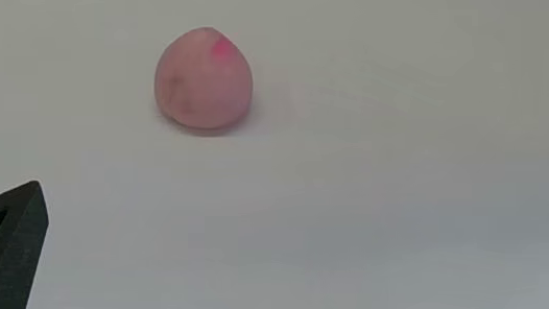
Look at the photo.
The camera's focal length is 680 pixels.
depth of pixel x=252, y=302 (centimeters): 31
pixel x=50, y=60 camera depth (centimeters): 47
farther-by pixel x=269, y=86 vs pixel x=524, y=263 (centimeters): 12
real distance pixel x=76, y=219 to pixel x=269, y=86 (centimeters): 17
